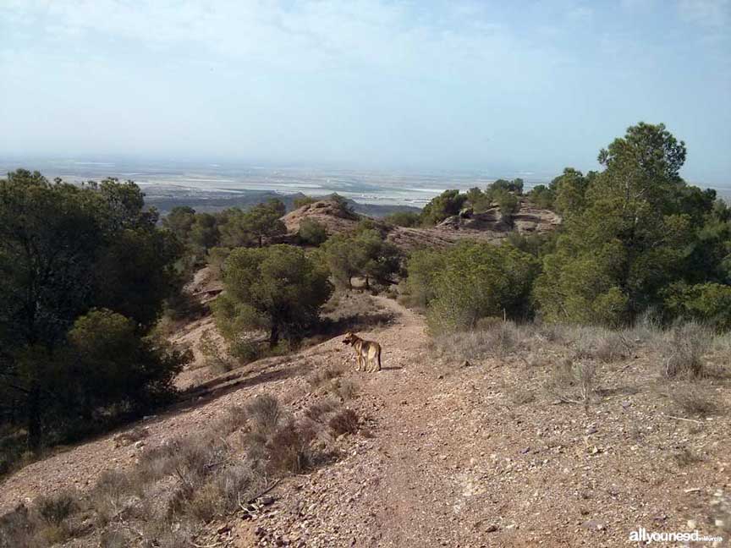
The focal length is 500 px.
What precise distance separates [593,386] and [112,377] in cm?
1174

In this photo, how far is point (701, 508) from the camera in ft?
14.3

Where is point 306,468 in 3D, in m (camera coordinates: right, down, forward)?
(-0.80, 2.67, 6.82)

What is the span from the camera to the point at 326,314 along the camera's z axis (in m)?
22.7

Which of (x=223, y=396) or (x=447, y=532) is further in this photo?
(x=223, y=396)

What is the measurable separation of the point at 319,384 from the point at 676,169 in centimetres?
1546

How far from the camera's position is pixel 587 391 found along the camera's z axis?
722 centimetres

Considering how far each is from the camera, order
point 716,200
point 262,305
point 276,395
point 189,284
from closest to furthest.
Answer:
point 276,395 < point 262,305 < point 716,200 < point 189,284

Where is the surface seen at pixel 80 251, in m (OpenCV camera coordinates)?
(-8.29, -0.65, 14.52)

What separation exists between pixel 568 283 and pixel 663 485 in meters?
9.53

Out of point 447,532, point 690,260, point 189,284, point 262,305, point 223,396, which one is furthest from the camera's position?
point 189,284

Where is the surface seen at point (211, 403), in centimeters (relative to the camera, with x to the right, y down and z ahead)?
(-378, 319, 1227)

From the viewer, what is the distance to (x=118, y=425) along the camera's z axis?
12836 millimetres

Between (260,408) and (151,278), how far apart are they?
28.6ft

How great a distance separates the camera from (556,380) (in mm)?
7902

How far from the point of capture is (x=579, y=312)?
13.2 meters

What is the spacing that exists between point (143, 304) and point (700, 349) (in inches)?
580

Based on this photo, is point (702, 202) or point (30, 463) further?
point (702, 202)

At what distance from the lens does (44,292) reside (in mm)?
14031

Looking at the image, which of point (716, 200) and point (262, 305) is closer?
point (262, 305)

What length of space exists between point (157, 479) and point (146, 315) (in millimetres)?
9352

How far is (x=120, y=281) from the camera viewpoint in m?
15.2

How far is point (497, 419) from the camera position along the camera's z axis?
23.6 feet
